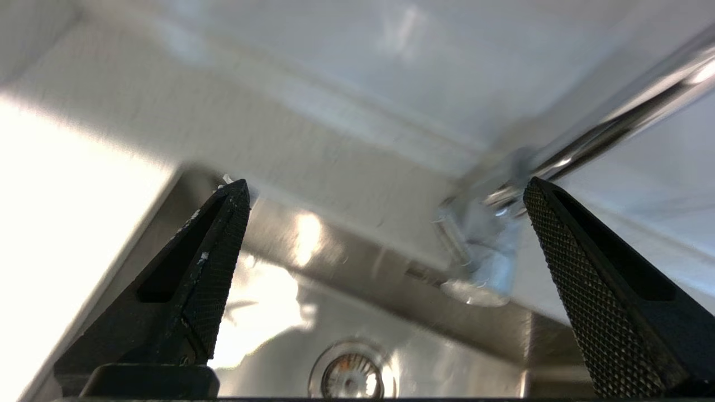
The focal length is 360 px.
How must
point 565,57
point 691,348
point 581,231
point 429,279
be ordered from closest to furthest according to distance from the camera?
point 691,348
point 581,231
point 565,57
point 429,279

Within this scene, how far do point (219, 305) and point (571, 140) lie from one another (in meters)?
0.22

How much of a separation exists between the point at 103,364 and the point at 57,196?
0.29 meters

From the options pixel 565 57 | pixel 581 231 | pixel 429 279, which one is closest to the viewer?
pixel 581 231

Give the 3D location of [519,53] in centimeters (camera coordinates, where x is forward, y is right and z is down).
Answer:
(24.4, 10.6, -10.2)

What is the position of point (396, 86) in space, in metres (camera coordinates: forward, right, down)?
(0.303, 0.029, -0.099)

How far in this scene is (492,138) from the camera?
320mm

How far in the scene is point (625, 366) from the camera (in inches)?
2.84

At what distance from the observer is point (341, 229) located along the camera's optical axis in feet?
1.12

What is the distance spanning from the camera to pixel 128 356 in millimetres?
62

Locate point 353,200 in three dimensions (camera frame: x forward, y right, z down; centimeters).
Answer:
(34.2, -0.7, -0.4)

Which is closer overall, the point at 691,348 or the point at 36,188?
the point at 691,348

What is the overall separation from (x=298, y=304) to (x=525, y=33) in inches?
16.63

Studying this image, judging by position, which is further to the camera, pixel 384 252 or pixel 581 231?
pixel 384 252

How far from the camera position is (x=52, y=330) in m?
0.25

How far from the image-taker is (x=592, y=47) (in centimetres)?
22.5

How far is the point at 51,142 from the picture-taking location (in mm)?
286

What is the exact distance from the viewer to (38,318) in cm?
24.6

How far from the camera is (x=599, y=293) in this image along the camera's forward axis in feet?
0.26

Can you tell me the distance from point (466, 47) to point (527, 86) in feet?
0.18

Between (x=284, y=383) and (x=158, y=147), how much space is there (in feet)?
1.09
